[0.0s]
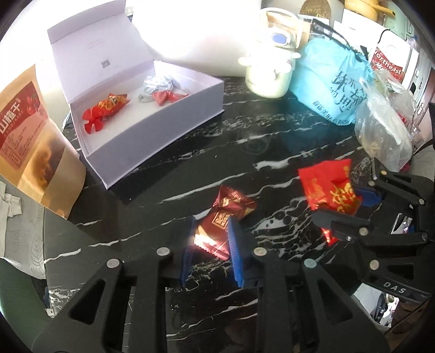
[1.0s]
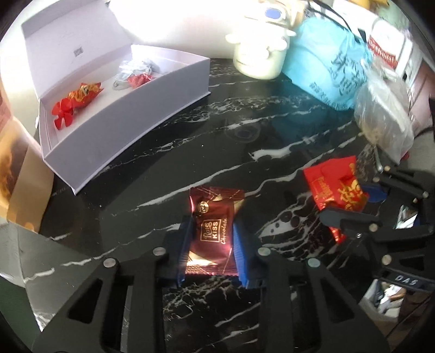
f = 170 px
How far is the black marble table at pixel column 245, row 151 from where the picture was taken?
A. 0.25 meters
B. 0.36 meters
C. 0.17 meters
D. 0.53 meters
C. 0.17 meters
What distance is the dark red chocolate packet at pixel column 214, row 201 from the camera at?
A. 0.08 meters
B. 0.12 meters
B. 0.12 meters
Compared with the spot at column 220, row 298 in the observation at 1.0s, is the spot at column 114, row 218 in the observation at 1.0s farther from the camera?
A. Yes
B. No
A. Yes
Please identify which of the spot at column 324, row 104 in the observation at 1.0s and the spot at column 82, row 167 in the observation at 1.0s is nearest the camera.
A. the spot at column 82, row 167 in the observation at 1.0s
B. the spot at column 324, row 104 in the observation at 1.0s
A. the spot at column 82, row 167 in the observation at 1.0s
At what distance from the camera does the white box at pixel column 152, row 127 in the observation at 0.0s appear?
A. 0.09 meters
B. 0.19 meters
B. 0.19 meters
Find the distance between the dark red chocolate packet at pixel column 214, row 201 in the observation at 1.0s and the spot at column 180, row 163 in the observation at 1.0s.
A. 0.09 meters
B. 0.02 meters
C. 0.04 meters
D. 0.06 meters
D. 0.06 meters
